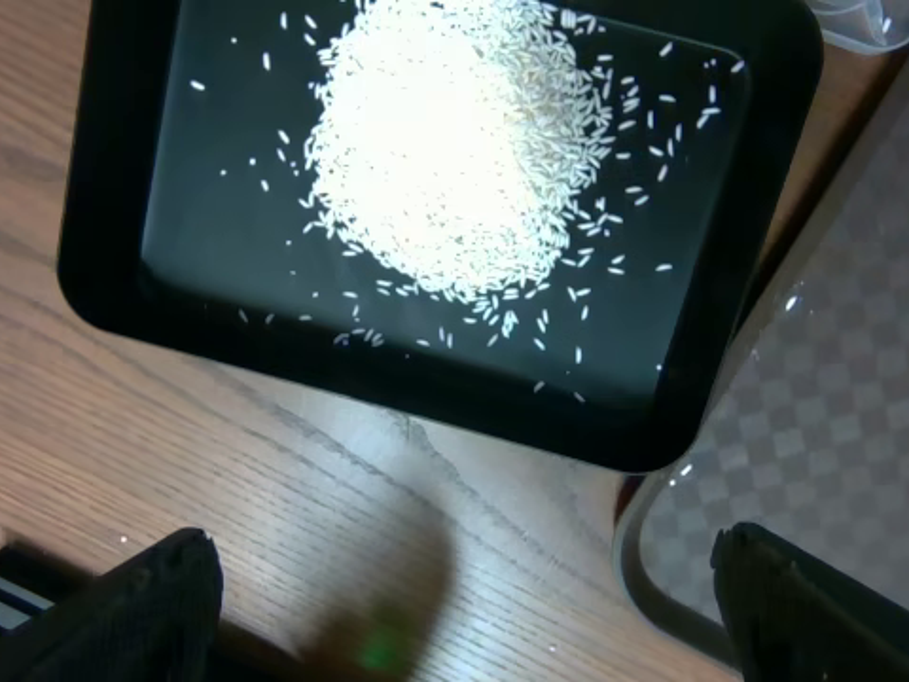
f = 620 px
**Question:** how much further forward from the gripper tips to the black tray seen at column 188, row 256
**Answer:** Around 20.4 centimeters forward.

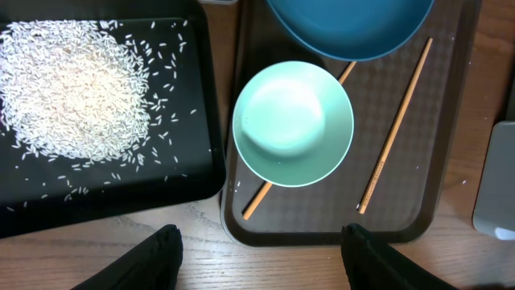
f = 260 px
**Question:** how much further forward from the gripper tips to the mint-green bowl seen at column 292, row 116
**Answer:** Around 20.8 centimeters forward.

